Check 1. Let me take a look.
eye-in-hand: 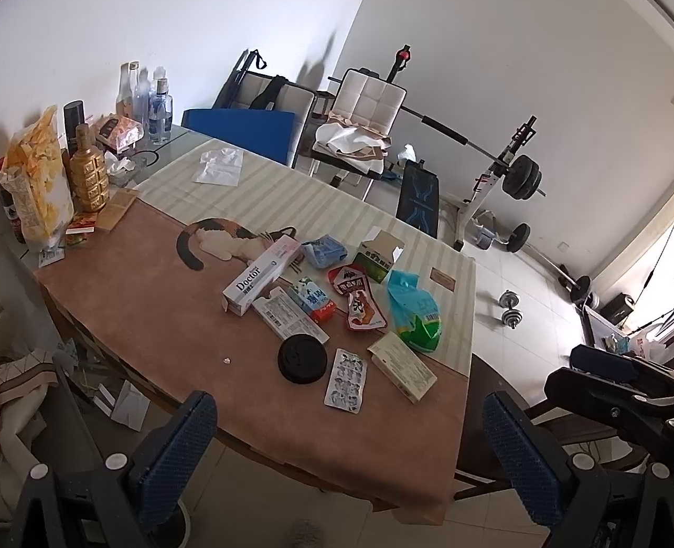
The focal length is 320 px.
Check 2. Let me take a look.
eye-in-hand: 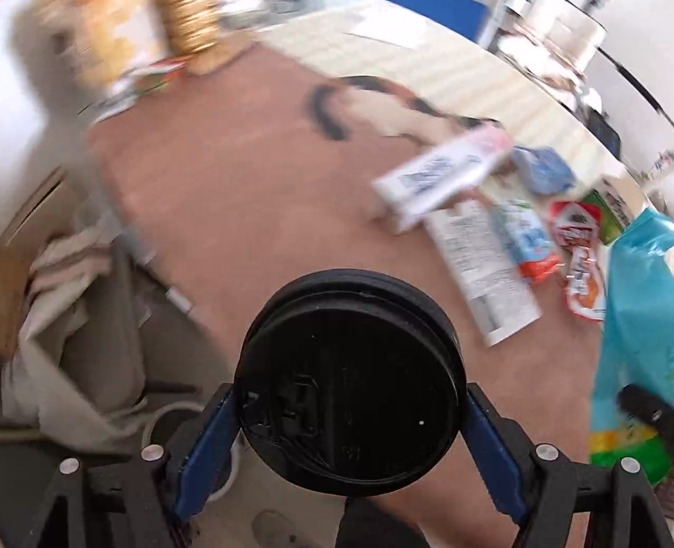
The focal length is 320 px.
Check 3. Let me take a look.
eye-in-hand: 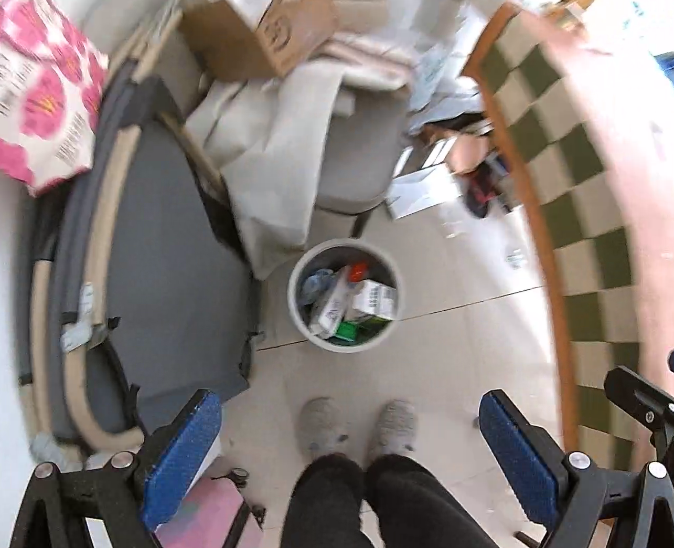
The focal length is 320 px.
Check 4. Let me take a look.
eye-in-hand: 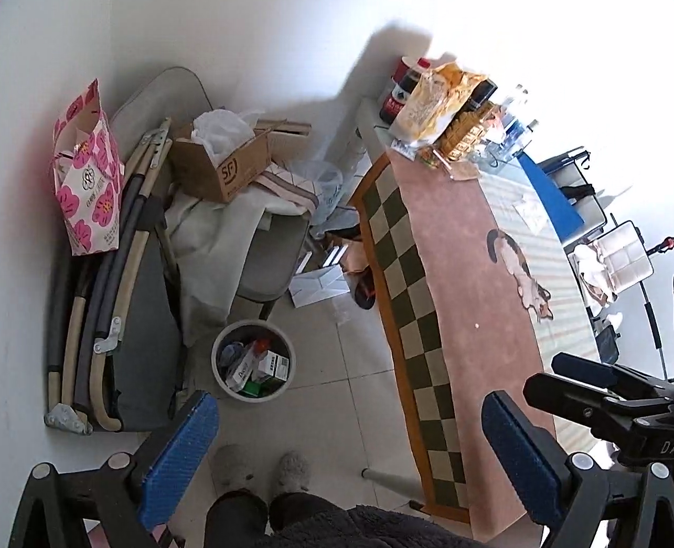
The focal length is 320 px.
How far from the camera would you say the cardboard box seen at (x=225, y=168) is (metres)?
0.650 m.
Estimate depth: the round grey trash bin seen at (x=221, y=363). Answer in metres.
0.902 m.
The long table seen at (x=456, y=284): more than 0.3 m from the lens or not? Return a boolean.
True
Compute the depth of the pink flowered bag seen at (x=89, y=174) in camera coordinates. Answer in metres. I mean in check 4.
0.310 m.
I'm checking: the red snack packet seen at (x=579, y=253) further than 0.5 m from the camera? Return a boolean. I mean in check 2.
False
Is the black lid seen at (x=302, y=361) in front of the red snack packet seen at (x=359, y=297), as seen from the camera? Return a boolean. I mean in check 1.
True
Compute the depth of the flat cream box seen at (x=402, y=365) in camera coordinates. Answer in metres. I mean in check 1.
0.561 m.
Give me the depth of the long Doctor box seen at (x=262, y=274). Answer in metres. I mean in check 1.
0.589 m.
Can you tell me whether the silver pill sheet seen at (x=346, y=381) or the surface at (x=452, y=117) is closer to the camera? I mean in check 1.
The silver pill sheet seen at (x=346, y=381).
